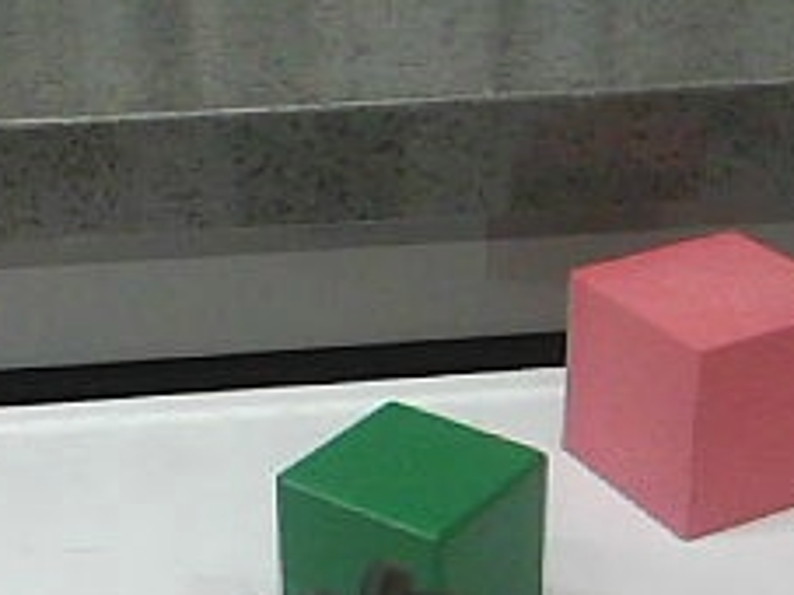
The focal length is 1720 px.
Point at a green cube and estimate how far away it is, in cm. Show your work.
Pixel: (407, 488)
Edges: (278, 484), (540, 547)
Apparent span = sqrt((540 - 278)^2 + (547 - 484)^2) = 269 px
Real span ≈ 6.5 cm
Distance = focal length * real span / apparent span = 1720 * 6.5 / 269 = 41.6 cm
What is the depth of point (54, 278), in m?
0.532
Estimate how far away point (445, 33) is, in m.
0.575
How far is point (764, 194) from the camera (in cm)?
53.6
